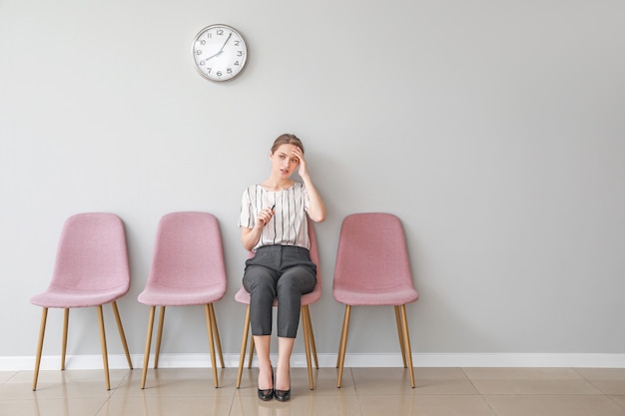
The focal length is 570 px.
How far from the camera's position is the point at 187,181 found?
127 inches

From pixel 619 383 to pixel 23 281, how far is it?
3.31 m

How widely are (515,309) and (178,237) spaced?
1.97 m

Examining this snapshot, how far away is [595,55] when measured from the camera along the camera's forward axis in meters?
3.22

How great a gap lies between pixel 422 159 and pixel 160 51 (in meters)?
1.59

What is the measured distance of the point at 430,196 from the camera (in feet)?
10.7

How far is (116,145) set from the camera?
3.21 m

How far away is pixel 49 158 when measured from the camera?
3.21 meters

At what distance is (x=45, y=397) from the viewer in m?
2.81

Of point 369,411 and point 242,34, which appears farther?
point 242,34

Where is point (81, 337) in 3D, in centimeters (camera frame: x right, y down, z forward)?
(-131, 74, 323)

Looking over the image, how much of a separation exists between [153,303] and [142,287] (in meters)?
0.45

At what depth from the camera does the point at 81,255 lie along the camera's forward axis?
10.5 feet

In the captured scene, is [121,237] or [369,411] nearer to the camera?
[369,411]

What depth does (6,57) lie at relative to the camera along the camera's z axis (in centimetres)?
317

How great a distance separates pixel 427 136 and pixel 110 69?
182 centimetres

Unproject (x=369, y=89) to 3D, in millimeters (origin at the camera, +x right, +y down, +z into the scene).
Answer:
(323, -668, 3209)

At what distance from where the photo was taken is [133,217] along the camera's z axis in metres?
3.24

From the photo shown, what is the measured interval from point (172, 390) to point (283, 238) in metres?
0.95

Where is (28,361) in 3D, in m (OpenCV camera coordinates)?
(-1.60, 0.87, 3.22)
